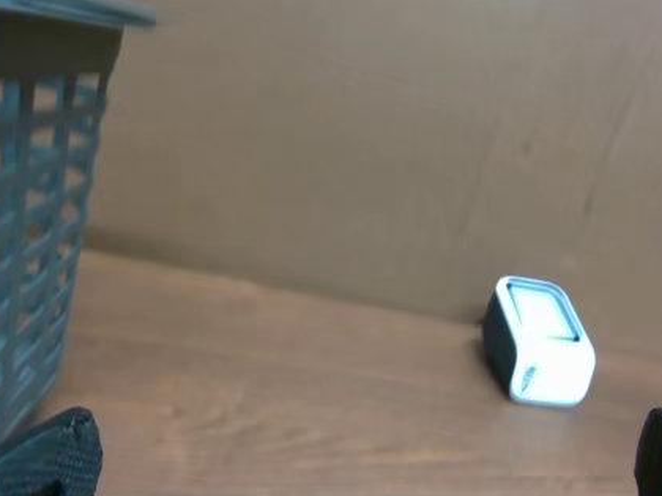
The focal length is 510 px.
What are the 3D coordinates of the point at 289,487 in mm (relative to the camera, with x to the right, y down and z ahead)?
(-29, 166, 354)

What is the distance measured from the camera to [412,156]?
1.974 ft

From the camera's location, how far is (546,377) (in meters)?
0.501

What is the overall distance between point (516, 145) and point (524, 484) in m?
0.372

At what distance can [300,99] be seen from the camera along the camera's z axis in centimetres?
58.5

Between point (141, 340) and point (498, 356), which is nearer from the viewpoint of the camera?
point (141, 340)

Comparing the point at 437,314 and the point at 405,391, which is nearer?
the point at 405,391

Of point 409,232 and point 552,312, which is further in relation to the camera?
point 409,232

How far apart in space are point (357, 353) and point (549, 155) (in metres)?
0.326

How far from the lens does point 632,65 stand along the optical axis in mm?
557

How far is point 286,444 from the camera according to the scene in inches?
15.42

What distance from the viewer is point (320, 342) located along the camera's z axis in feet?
1.780

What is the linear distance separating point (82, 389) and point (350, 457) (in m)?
0.214

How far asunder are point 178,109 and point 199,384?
0.321 metres

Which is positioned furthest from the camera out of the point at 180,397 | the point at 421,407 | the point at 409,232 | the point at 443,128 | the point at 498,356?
the point at 409,232

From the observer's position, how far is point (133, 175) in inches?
24.45

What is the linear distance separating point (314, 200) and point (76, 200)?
0.368 metres

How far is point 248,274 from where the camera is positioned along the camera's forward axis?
65.9cm

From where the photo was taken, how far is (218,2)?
55.3 cm

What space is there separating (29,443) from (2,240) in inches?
6.52

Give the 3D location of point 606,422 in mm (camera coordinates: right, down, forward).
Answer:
(285, 181, 509)

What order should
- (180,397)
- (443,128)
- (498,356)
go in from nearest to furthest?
(180,397) < (498,356) < (443,128)

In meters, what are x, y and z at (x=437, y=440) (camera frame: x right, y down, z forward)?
(0.092, 0.166, 0.433)
